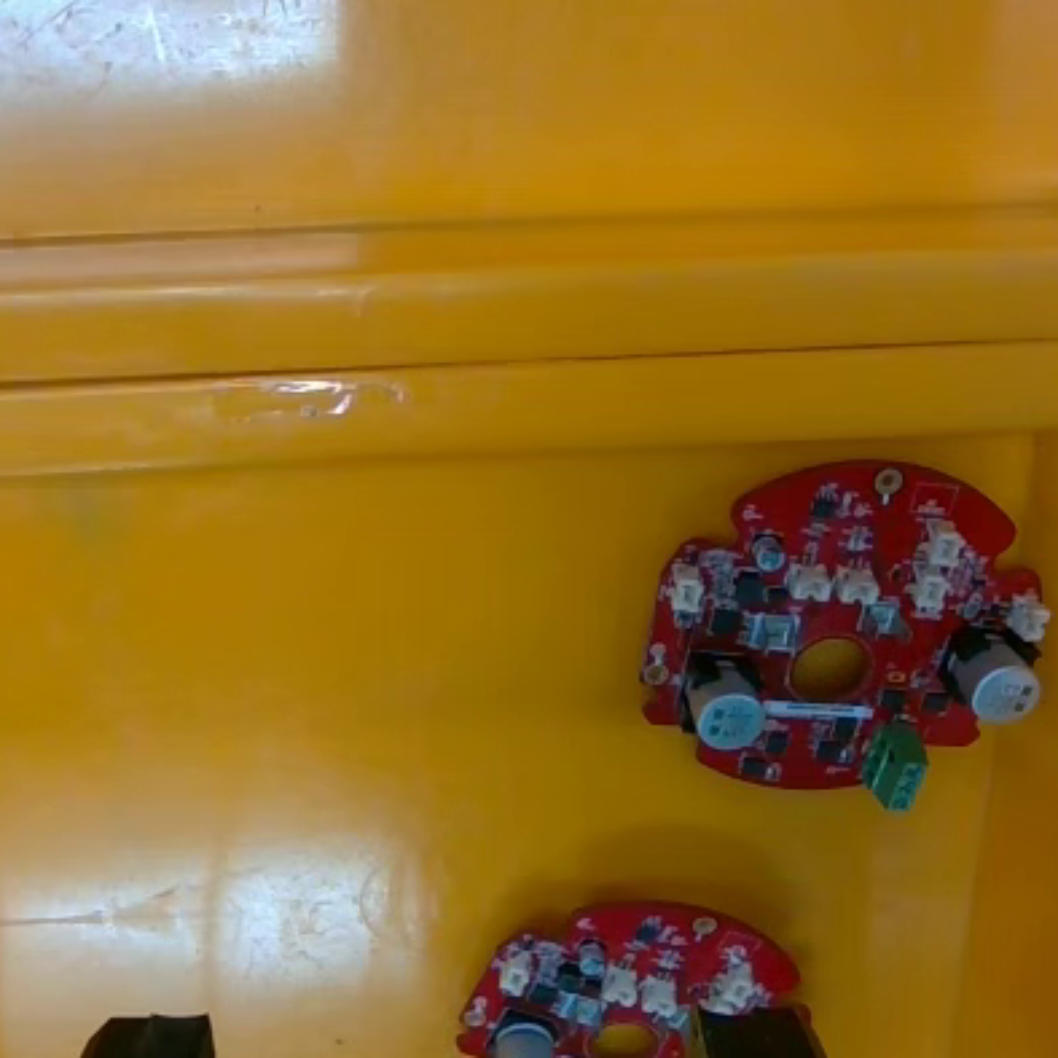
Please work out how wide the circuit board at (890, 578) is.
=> 8 cm
